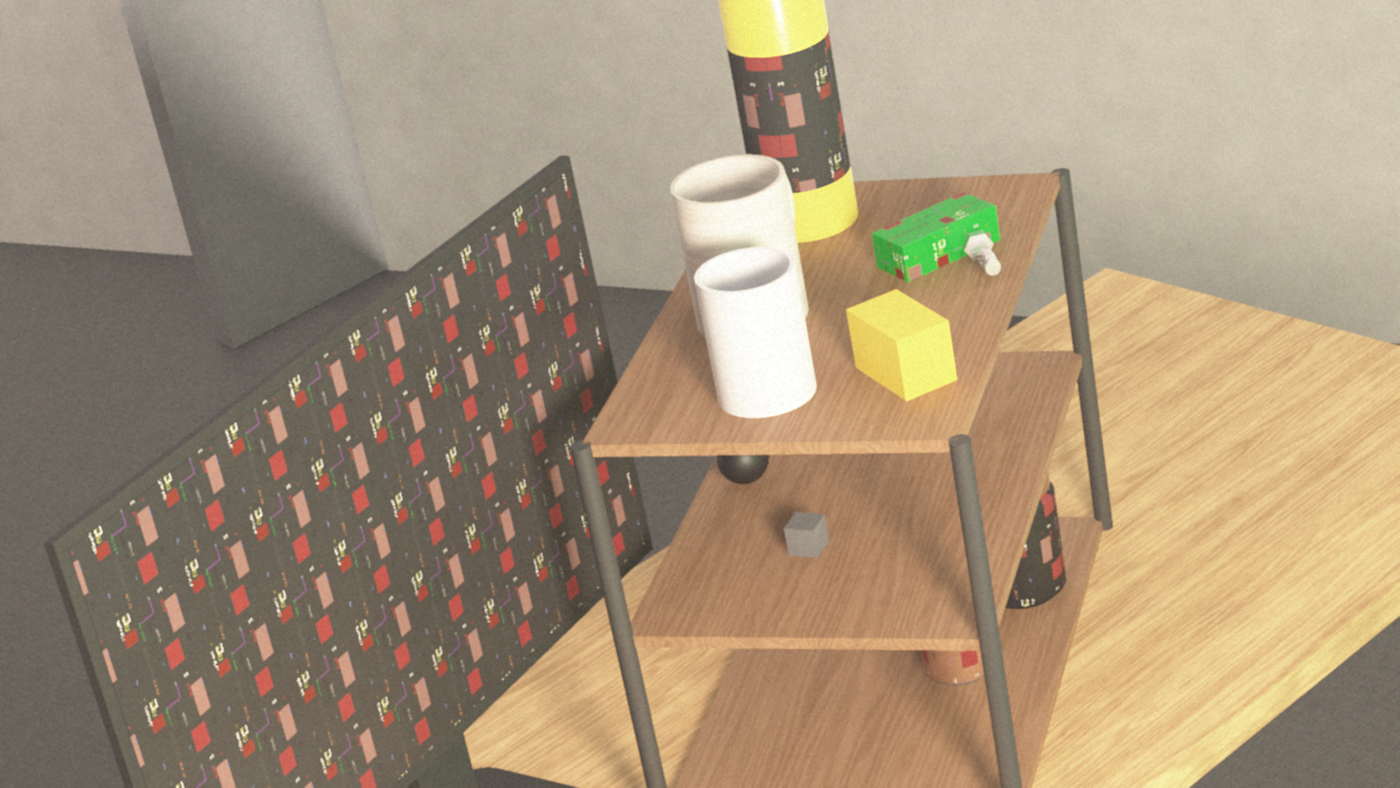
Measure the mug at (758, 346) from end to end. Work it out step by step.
Real size ≈ 11.5 cm
Edge pixels: (740, 249), (771, 415)
Apparent size = √((771 - 740)² + (415 - 249)²) = 169 px
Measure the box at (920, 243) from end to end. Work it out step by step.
Real size ≈ 9.4 cm
Edge pixels: (876, 263), (995, 210)
Apparent size = √((995 - 876)² + (263 - 210)²) = 130 px
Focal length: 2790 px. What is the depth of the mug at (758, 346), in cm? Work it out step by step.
Depth = focal length × real size / apparent size = 2790 × 11.5 / 169 = 189.9 cm
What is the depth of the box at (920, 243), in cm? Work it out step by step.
Depth = focal length × real size / apparent size = 2790 × 9.4 / 130 = 201.7 cm
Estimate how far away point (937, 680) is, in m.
2.09
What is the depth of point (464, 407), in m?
1.90
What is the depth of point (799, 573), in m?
1.97
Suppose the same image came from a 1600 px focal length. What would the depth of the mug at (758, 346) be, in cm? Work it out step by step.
Depth = focal length × real size / apparent size = 1600 × 11.5 / 169 = 108.9 cm
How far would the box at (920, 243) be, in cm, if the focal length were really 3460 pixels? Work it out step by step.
Depth = focal length × real size / apparent size = 3460 × 9.4 / 130 = 250.2 cm
